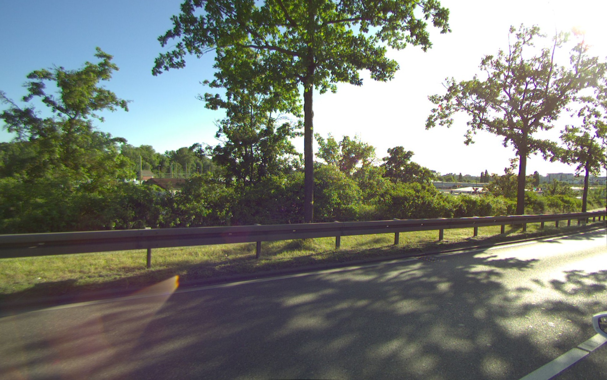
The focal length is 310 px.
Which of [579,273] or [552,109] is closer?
[579,273]

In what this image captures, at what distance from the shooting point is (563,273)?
6.05 metres

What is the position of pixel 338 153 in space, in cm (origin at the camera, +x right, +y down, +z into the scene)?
(165, -185, 1555)

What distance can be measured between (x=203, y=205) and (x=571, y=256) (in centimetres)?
1010

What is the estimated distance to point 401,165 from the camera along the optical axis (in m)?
24.1

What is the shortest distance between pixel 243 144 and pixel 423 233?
737 cm

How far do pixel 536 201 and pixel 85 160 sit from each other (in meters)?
31.4

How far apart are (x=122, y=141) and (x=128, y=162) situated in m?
1.80

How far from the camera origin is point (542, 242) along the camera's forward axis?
10.3m

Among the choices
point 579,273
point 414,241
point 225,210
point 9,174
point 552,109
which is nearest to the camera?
point 579,273

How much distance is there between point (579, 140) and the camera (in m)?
21.2

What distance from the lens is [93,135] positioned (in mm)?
13248

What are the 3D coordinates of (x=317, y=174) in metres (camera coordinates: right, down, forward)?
(0.48, -0.70, 12.67)

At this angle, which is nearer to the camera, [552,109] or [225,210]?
[225,210]

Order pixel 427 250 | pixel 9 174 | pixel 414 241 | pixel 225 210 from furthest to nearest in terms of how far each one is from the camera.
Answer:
pixel 9 174 > pixel 225 210 > pixel 414 241 > pixel 427 250

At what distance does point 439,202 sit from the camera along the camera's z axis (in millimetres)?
15979

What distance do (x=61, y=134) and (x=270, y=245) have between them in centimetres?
1036

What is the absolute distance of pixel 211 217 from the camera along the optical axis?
380 inches

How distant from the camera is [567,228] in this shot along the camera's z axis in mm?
14140

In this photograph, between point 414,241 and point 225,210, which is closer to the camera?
point 414,241

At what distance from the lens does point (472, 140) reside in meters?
15.3

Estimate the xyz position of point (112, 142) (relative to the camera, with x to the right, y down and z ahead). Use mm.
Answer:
(-8516, -2107, 13711)

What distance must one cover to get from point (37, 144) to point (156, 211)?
8112mm
